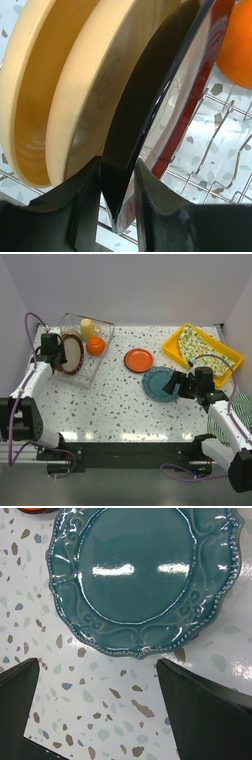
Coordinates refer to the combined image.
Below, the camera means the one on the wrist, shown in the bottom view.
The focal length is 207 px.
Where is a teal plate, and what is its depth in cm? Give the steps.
Position in the image: (141, 581)
Edge pixels: (49, 583), (234, 583)
Size in pixels = 234 − 49 = 185 px
Real size ≈ 19.7 cm
Distance = focal length × real size / size in pixels = 207 × 19.7 / 185 = 22.0 cm
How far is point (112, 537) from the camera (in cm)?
22.9
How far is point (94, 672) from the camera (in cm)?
27.8
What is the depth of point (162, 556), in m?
0.207
